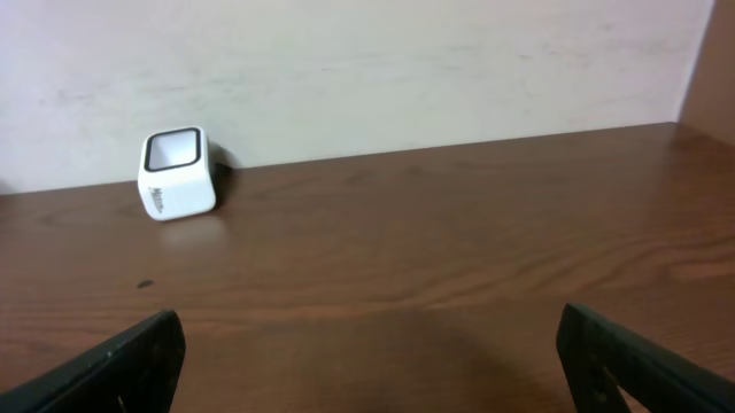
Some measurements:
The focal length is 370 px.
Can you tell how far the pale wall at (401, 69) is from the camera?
54.7 centimeters.
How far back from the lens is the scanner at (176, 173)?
46.6 centimeters.
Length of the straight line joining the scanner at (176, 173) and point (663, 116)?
74.3 centimeters.
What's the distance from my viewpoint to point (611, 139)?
58.4 centimeters.
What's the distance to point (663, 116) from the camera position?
60.1 centimeters.
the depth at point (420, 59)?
54.1 centimeters.
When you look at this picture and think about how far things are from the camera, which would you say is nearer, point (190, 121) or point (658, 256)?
Point (658, 256).
